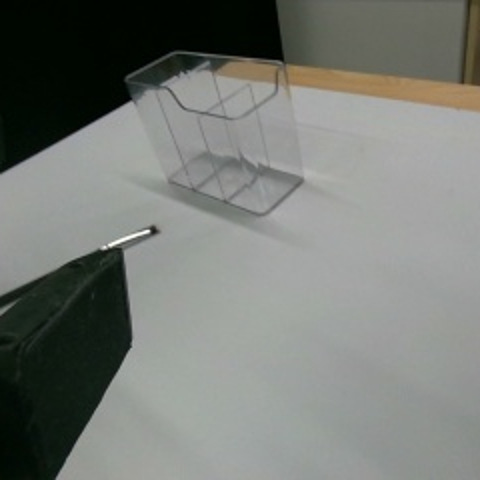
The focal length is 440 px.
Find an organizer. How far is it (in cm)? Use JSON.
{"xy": [221, 159], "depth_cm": 32.9}
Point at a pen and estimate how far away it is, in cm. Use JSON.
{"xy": [133, 239], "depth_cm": 35.4}
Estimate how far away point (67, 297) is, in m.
0.069
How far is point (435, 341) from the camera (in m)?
0.237
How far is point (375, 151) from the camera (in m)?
0.387
